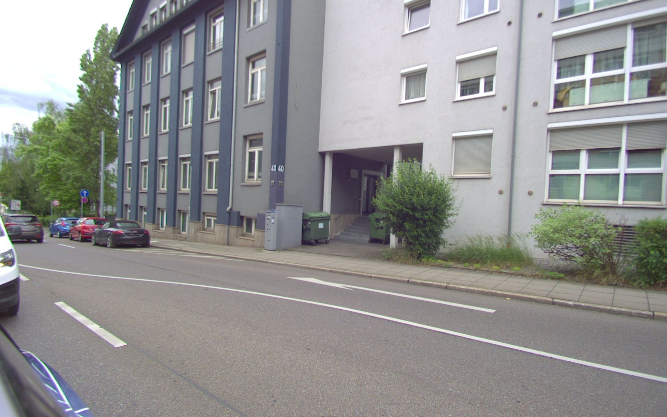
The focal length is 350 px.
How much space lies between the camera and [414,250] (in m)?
11.0

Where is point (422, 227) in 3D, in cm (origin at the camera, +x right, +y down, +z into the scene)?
(293, 60, 1074)

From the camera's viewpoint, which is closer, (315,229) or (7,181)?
(315,229)

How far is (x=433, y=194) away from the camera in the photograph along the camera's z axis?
10.5m

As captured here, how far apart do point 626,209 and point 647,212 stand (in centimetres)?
41

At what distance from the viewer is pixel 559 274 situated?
8371 millimetres

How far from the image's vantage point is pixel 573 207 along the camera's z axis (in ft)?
28.8

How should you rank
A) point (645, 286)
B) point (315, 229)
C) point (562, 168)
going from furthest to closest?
point (315, 229), point (562, 168), point (645, 286)

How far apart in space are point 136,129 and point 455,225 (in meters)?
23.5

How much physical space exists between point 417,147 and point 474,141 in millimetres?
3590

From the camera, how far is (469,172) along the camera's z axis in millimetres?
12341

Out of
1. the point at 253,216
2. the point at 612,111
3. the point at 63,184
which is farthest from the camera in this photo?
the point at 63,184

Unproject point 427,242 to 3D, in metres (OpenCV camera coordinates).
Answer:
(3.00, 1.02, 10.49)

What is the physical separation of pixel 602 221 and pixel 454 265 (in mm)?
3596

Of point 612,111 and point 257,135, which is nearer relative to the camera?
point 612,111

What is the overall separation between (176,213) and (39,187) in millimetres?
32602

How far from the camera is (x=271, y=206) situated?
15.2 metres

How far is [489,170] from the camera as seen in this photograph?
39.1ft

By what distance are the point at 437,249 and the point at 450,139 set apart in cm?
425

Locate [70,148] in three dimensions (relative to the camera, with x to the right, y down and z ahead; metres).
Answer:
(-26.18, -5.80, 35.19)

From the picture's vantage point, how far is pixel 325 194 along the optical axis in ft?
55.4

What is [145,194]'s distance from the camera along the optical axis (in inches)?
970

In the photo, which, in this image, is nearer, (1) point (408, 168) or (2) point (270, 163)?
(1) point (408, 168)
